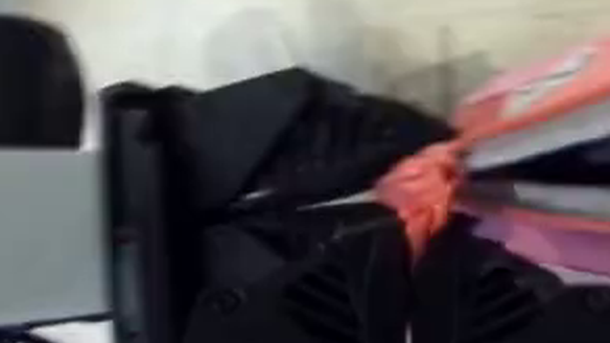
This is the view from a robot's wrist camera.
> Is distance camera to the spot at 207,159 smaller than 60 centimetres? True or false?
True
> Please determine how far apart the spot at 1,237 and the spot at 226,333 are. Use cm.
13.9
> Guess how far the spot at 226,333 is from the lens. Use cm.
14.2
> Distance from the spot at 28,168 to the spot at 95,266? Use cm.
3.9
